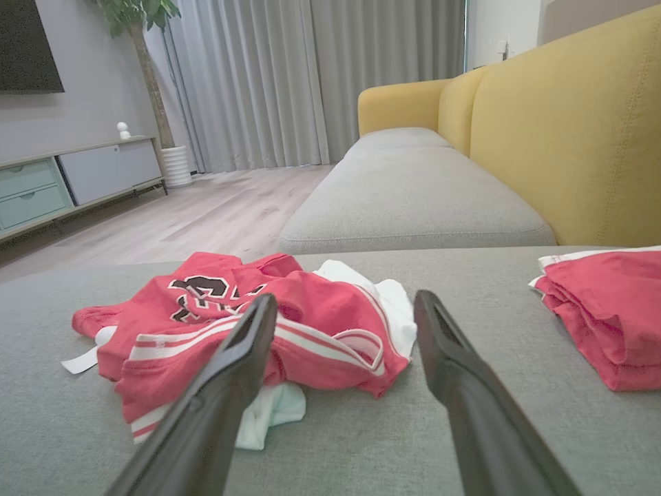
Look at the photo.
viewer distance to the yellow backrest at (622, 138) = 0.51 meters
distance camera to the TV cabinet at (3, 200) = 1.77 meters
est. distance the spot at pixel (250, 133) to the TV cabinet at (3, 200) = 2.42 meters
